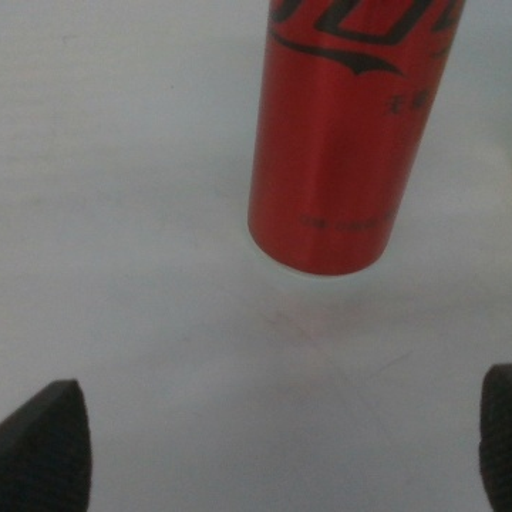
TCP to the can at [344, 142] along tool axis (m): 0.098
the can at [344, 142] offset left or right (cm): right by 2.0
